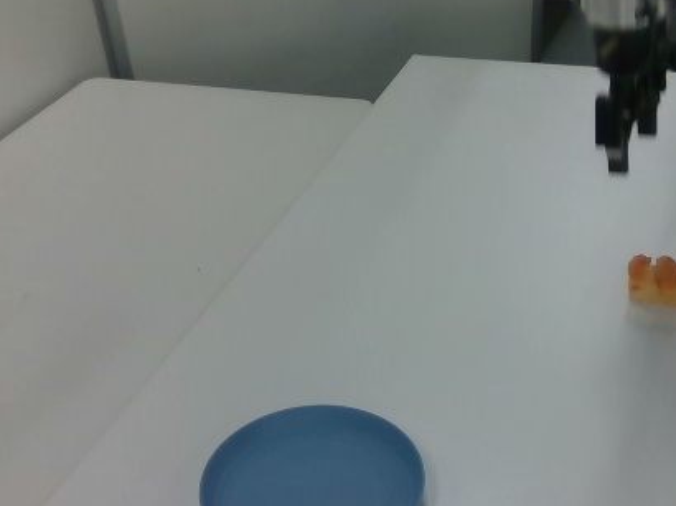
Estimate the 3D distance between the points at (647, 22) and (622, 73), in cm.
5.6
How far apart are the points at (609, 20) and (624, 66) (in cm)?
5.0
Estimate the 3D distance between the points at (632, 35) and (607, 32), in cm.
2.6
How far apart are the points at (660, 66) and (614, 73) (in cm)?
10.3
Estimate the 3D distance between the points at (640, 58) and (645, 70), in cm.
5.6
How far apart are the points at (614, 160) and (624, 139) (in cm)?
3.0
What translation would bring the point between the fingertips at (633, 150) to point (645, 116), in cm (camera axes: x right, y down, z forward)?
1.8, -4.3, 1.6
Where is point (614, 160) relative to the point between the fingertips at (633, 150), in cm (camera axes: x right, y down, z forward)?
-3.4, 1.9, -4.4
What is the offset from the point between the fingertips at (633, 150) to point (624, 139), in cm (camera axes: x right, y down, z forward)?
-2.9, -0.1, -6.6
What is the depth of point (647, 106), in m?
1.162
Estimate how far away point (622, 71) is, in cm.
106.4
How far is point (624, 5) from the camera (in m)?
1.015
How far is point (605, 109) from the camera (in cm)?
106.5
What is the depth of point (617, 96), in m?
1.050
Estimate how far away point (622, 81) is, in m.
1.071
